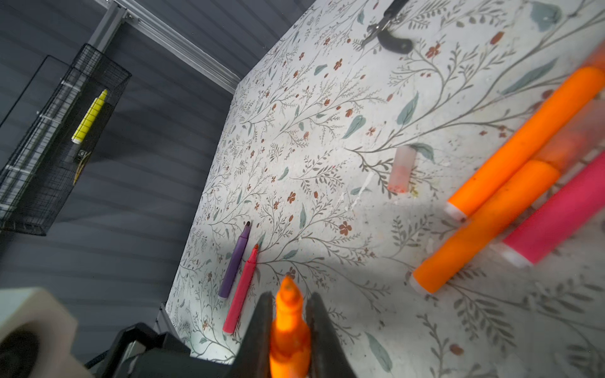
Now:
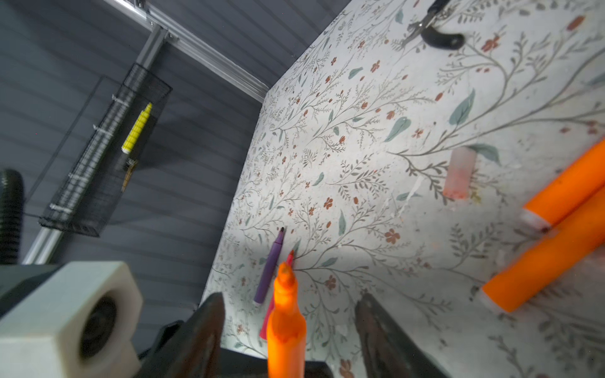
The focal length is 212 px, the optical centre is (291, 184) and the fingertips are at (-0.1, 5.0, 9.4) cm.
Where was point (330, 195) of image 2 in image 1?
[293, 190]
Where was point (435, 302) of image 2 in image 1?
[377, 287]
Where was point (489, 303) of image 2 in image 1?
[417, 286]
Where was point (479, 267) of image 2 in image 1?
[413, 254]
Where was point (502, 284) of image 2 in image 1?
[427, 270]
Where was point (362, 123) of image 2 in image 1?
[324, 119]
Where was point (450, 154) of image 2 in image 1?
[395, 152]
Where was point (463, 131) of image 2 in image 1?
[407, 131]
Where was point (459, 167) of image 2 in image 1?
[401, 164]
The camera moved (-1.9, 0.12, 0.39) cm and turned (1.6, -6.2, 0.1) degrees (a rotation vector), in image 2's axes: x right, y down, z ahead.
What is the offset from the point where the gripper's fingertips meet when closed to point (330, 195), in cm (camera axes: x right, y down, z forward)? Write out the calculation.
Match in image 1: (293, 190)
Lens distortion: small
With the camera's turn undone = (293, 190) rotated by (-1.6, 6.2, -0.1) degrees = (316, 196)
Disparity in x = 316 - 330 = -14 px
Pixels from centre = 316 - 291 = 25 px
Depth = (focal length × move right - pixels from centre × move ahead) / disparity = (212 × (-1.9) - 25 × 0.39) / (-14) = (-402.8 - 9.75) / (-14) = -412.55 / (-14) = 29.5 cm
Right of the camera = (x - centre x) × depth / focal length = (330 - 291) × 29.5 / 212 = 5.4 cm
Down from the camera = (y - centre y) × depth / focal length = (195 - 184) × 29.5 / 212 = 1.5 cm
Offset = (right, down, depth) - fingertips = (5.4, 1.5, 29.5) - (-0.1, 5.0, 9.4) = (5.5, -3.5, 20.1) cm
Between the fingers? no
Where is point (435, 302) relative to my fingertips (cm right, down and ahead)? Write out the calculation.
Match in image 1: (377, 287)
Lens distortion: small
With the camera's turn undone = (377, 287) rotated by (-1.6, 6.2, -0.1) degrees = (407, 300)
Disparity in x = 407 - 435 = -28 px
Pixels from centre = 407 - 291 = 116 px
Depth = (focal length × move right - pixels from centre × move ahead) / disparity = (212 × (-1.9) - 116 × 0.39) / (-28) = (-402.8 - 45.24) / (-28) = -448.04 / (-28) = 16.0 cm
Right of the camera ≈ 10.9 cm
Down from the camera ≈ 8.3 cm
Offset = (right, down, depth) - fingertips = (10.9, 8.3, 16.0) - (-0.1, 5.0, 9.4) = (11.0, 3.3, 6.6) cm
Between the fingers? no
